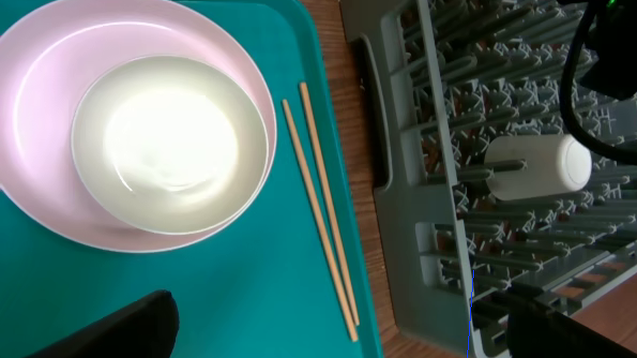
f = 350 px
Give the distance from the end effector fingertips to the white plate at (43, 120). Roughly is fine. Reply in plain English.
Distance from the fingertips to the white plate at (43, 120): 10 in.
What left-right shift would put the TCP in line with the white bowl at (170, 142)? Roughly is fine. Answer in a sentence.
For the fingers to line up with the white bowl at (170, 142), the hand should shift 5 in to the left.
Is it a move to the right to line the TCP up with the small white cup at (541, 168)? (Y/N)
Y.
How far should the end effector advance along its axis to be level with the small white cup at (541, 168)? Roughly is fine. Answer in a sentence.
The forward offset of the small white cup at (541, 168) from the gripper's fingertips along the approach axis is 10 in.
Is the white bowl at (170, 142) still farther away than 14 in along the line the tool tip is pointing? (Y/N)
N.
